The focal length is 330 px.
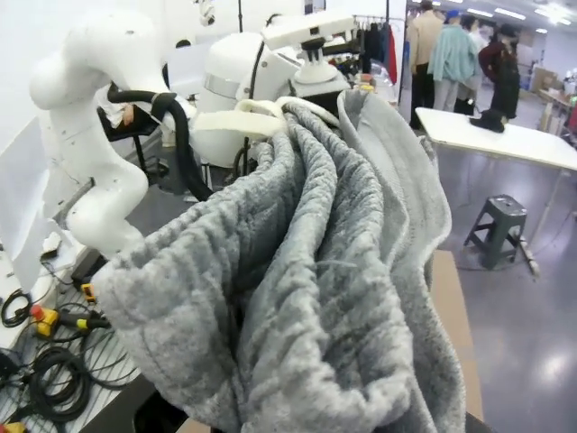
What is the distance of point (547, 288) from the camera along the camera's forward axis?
172.0cm

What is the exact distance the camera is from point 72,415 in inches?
22.41

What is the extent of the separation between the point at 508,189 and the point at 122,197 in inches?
132.34

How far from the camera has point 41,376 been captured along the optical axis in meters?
0.619

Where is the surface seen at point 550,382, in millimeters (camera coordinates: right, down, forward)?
(1412, 847, 1197)

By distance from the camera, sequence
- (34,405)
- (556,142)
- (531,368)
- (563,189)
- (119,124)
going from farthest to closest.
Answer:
(563,189) > (119,124) > (556,142) > (531,368) > (34,405)

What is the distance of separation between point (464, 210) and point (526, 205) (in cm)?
78.6

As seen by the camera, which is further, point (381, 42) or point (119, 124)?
point (381, 42)

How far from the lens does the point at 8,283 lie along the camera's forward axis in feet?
2.657

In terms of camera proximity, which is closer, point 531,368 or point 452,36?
point 531,368

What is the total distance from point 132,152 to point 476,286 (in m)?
3.596

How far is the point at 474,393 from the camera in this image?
0.491 metres

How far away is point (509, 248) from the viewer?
1.958 m

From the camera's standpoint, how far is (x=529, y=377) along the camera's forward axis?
1.258 meters

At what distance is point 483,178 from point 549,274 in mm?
1432

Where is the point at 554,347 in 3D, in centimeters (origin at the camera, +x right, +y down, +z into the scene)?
(156.4, 72.1, 135.8)

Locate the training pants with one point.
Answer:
[334, 271]

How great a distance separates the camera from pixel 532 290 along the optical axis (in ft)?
5.670
